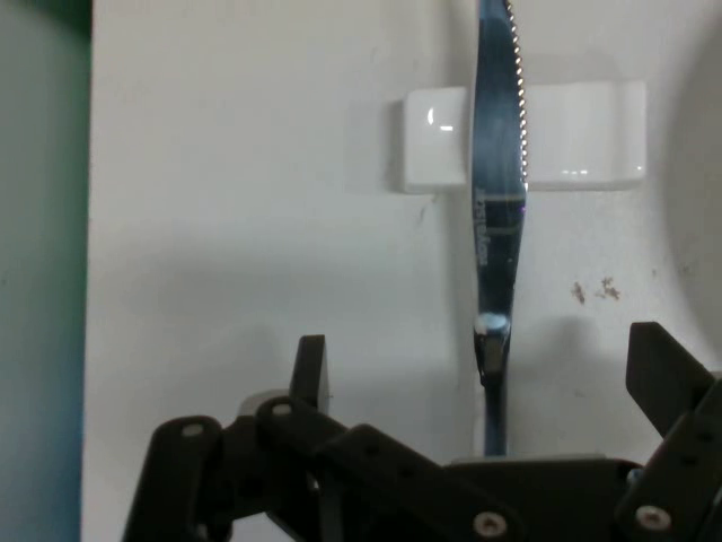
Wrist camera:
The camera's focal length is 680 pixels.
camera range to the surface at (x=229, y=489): 13 centimetres.
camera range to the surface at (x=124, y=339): 26 centimetres.
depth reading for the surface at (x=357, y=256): 24 centimetres.
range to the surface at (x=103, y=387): 26 centimetres.
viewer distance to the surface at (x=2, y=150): 39 centimetres.
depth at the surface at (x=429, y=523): 9 centimetres.
